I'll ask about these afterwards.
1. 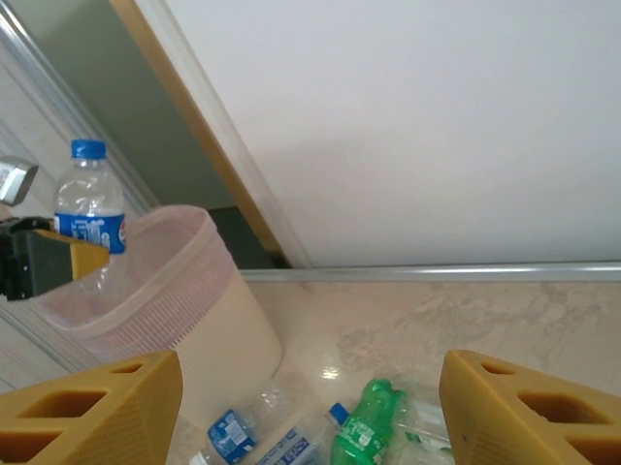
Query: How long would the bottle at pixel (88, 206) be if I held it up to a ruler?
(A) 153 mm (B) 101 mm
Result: B
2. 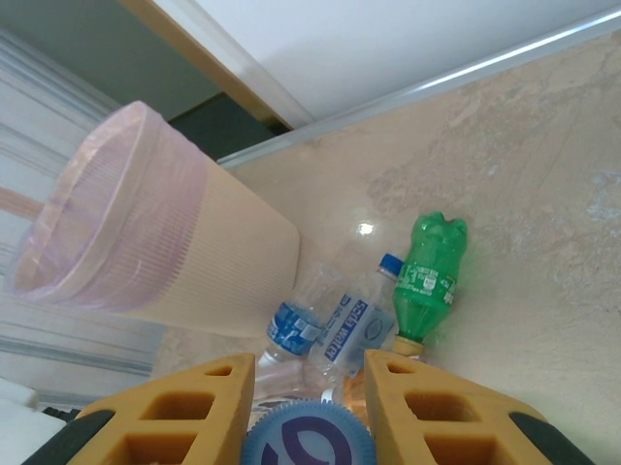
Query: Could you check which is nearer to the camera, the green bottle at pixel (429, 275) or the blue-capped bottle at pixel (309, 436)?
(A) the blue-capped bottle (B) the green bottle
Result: A
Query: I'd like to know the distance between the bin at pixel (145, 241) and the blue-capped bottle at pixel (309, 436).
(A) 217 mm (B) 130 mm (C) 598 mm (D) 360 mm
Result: D
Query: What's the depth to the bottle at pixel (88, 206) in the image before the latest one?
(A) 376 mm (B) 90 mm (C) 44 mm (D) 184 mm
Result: A
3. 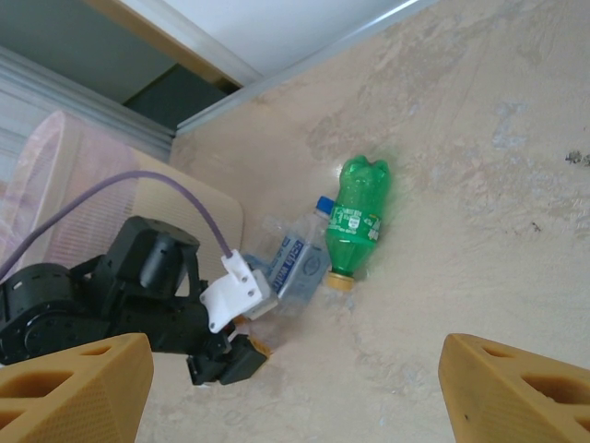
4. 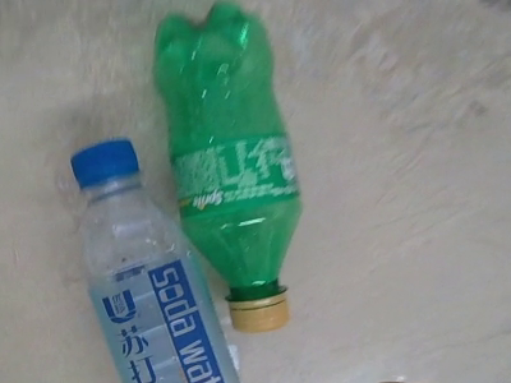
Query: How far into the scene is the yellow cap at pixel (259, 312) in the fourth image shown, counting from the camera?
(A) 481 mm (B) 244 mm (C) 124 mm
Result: B
